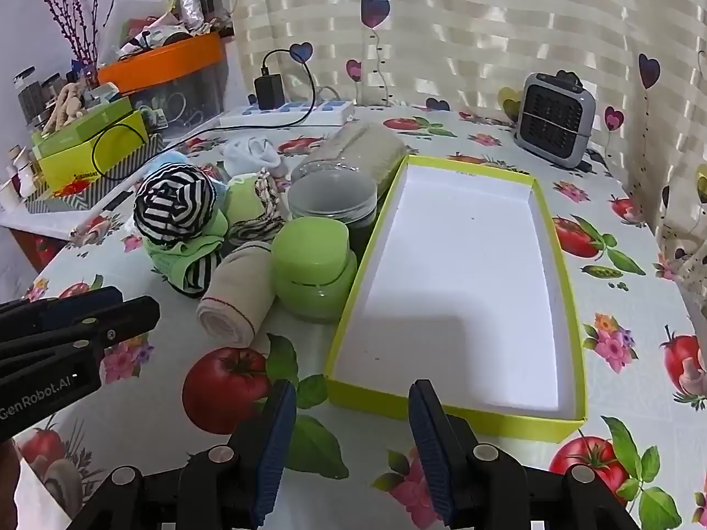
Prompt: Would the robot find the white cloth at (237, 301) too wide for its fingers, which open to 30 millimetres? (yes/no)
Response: Yes

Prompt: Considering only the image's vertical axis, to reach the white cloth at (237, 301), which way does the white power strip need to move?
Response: Down

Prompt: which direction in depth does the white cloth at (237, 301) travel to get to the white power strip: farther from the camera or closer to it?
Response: Farther

